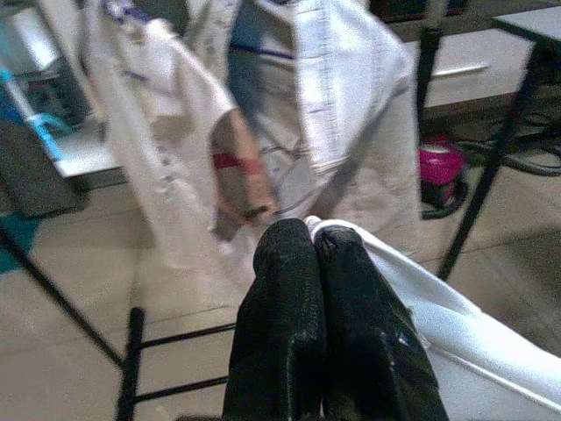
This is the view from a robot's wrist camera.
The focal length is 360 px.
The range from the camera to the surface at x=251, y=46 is 0.472 m.
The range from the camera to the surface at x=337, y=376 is 0.062 m.
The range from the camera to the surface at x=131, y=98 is 0.450 m.
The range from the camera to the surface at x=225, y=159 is 0.402 m.
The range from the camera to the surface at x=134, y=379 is 0.870 m.
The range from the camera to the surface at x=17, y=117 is 1.054 m.
